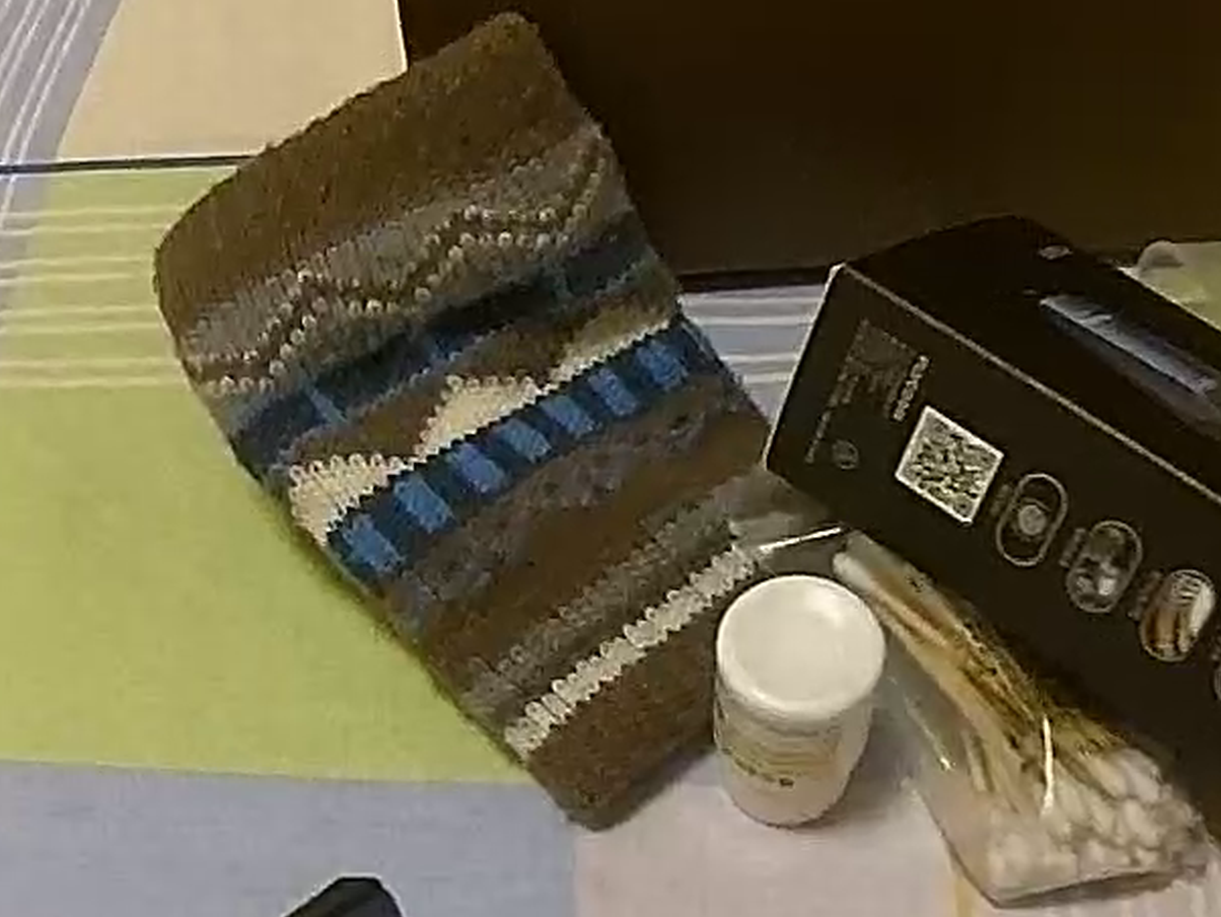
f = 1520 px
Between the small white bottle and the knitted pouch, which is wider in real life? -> knitted pouch
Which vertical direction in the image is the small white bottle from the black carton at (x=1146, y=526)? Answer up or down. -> down
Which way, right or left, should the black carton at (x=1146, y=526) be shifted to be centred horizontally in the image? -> left
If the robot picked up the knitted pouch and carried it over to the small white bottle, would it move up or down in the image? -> down
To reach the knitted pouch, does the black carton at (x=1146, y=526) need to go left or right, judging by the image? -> left
